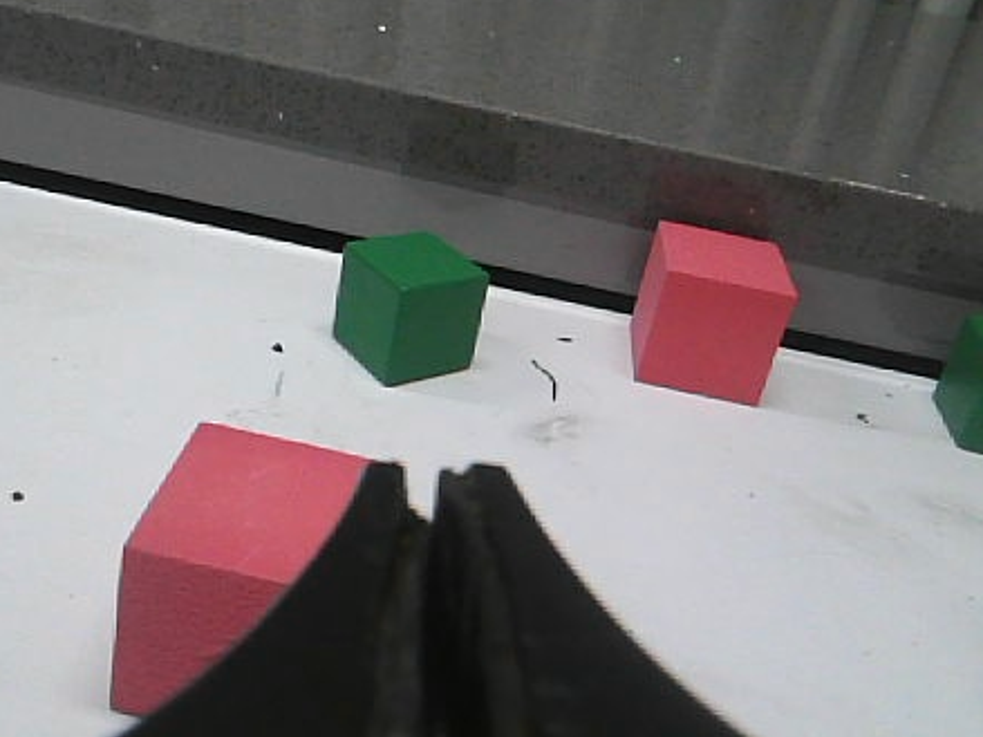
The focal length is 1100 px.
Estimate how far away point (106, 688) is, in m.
0.312
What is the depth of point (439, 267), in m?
0.480
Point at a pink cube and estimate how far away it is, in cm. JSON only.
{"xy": [717, 299], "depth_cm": 49.6}
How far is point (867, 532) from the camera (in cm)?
44.7
